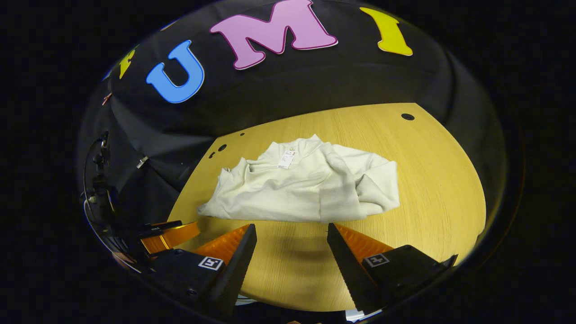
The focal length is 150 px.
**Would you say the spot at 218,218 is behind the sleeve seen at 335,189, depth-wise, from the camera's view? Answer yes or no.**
Yes.

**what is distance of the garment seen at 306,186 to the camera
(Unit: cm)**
33.7 centimetres from the camera.

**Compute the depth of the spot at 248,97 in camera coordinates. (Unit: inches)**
It's 19.2 inches away.

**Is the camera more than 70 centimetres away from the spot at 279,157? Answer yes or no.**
No.

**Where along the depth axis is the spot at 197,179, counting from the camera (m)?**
0.561 metres, roughly.

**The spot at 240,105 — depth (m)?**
Maybe 0.523 metres.

